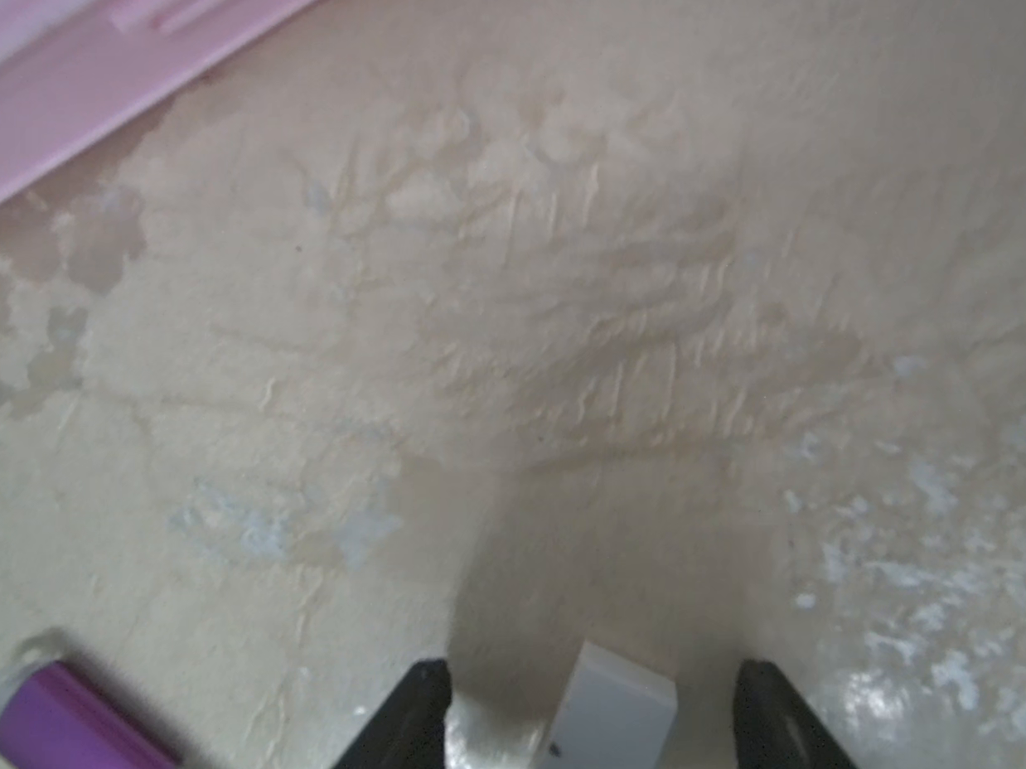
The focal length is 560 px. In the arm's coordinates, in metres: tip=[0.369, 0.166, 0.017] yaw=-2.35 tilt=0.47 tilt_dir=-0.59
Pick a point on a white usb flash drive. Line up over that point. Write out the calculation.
White usb flash drive: at (605, 749)
Going straight down, the gripper lands at: (593, 700)
Offset right in the image ≈ 0.003 m
Offset up in the image ≈ -0.007 m
Image right, in the arm's axes = (cos(yaw), sin(yaw)) = (cos(-2.35), sin(-2.35)) = (-0.703, -0.711)
Image up, in the arm's axes = (-sin(yaw), cos(yaw)) = (0.711, -0.703)
Move = offset right × image right + offset up × image up = 0.003 × (-0.703, -0.711) + (-0.007) × (0.711, -0.703) = (-0.007, 0.003) m
Target = tip + move = (0.369, 0.166) + (-0.007, 0.003) = (0.362, 0.169) m
Distance to move = √((-0.007)² + 0.003²) = 0.008 m
Lined up before moving (within 0.02 m)? 0.008 < 0.02, so yes
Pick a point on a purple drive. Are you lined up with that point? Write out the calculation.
Purple drive: at (89, 757)
Going straight down, the gripper lands at: (593, 700)
Offset right in the image ≈ -0.093 m
Offset up in the image ≈ -0.015 m
Image right, in the arm's axes = (cos(yaw), sin(yaw)) = (cos(-2.35), sin(-2.35)) = (-0.703, -0.711)
Image up, in the arm's axes = (-sin(yaw), cos(yaw)) = (0.711, -0.703)
Move = offset right × image right + offset up × image up = -0.093 × (-0.703, -0.711) + (-0.015) × (0.711, -0.703) = (0.055, 0.077) m
Target = tip + move = (0.369, 0.166) + (0.055, 0.077) = (0.424, 0.243) m
Distance to move = √(0.055² + 0.077²) = 0.095 m
Lined up (within 0.02 m)? 0.095 ≥ 0.02, so no
